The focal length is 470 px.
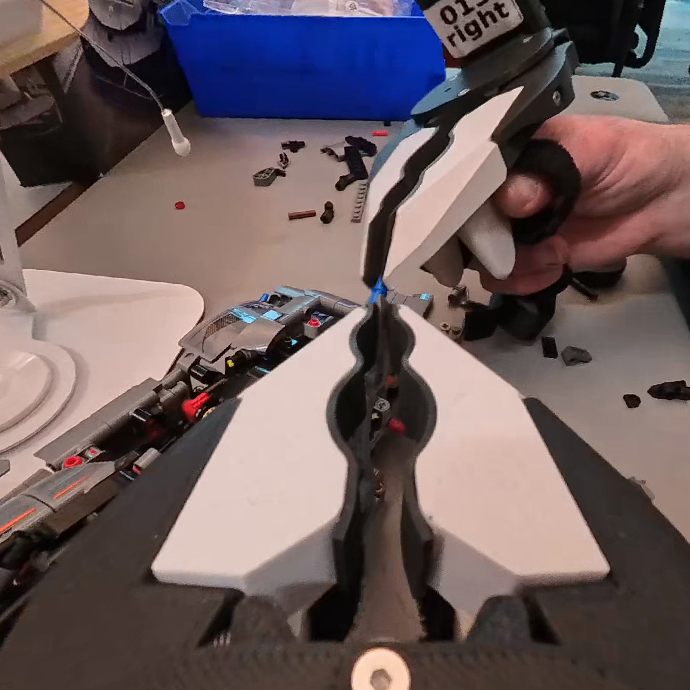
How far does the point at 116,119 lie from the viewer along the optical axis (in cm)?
48.5

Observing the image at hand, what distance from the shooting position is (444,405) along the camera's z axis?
9.1 centimetres

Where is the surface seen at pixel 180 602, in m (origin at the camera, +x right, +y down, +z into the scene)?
(-0.021, 0.033, 0.061)

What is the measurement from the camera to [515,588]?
0.059 meters

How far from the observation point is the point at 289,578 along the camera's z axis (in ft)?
0.218

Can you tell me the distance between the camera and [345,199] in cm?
42.9

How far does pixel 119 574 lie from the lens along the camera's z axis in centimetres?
6.5

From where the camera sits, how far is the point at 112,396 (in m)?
0.278

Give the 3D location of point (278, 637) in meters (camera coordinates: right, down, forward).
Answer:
(-0.008, 0.035, 0.056)

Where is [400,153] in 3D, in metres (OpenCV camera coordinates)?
(0.026, -0.086, 0.212)

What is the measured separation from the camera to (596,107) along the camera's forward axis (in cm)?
56.1

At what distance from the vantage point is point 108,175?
1.561 feet

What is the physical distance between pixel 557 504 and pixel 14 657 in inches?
2.91
